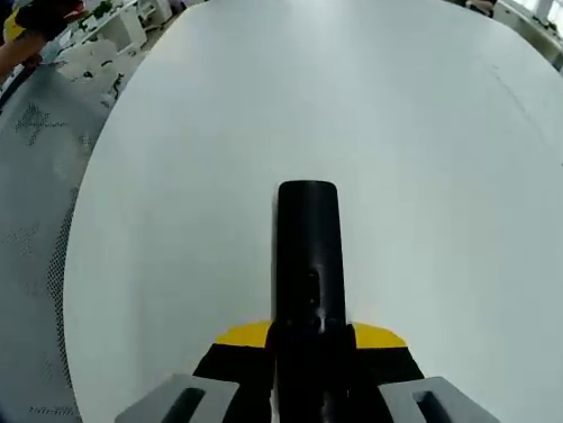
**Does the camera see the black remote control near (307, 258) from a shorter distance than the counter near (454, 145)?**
Yes

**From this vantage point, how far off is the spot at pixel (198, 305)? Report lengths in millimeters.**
Roughly 140 millimeters

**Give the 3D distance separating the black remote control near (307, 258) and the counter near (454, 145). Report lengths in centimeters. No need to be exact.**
Roughly 16 centimeters

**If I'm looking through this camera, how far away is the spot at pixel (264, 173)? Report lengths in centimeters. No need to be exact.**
Roughly 17 centimeters

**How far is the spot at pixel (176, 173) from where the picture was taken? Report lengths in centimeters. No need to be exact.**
Roughly 18 centimeters

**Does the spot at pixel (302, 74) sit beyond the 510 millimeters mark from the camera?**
No

